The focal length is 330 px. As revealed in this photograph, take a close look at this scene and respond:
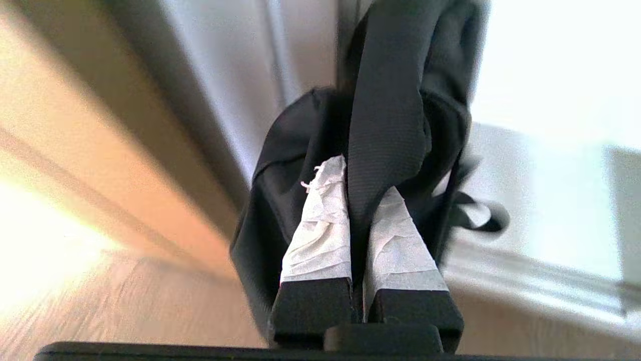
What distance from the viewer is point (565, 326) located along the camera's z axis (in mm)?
790

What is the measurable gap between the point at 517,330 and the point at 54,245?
1237mm

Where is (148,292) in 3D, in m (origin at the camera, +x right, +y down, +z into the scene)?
(-0.447, 0.278, 0.824)

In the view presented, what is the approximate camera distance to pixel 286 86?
31.2 centimetres

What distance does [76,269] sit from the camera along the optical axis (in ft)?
2.798

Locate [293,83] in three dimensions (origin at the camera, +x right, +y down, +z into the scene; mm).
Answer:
(-28, -95, 307)

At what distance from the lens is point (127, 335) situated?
77.7 cm

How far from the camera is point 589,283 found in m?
0.765

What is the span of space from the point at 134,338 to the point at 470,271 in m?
0.825

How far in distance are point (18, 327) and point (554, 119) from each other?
1.193 meters

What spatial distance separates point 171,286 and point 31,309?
1.140 feet

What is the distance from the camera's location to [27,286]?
833 millimetres

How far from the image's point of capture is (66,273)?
2.786ft

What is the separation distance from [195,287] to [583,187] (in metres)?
1.069

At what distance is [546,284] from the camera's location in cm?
76.6

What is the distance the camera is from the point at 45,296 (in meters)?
0.821

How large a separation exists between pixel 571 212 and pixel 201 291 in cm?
98.4

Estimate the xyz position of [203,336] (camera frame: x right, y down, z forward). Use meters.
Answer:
(-0.288, 0.366, 0.776)
